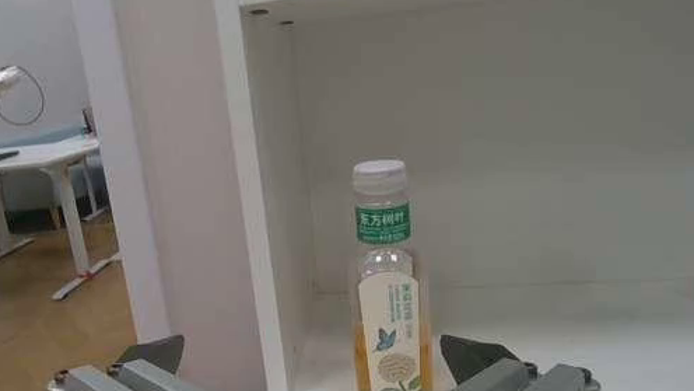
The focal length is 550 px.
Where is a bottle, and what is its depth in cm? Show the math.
Location: (389, 303)
Opposite edges: (351, 279), (421, 275)
Size in the image = √((421 − 351)² + (279 − 275)²) = 70 px
Actual size ≈ 5.1 cm
Distance = focal length × actual size / size in the image = 550 × 5.1 / 70 = 40.1 cm
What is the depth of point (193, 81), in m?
0.66
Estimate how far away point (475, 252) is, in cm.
65.3
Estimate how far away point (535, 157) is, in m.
0.61
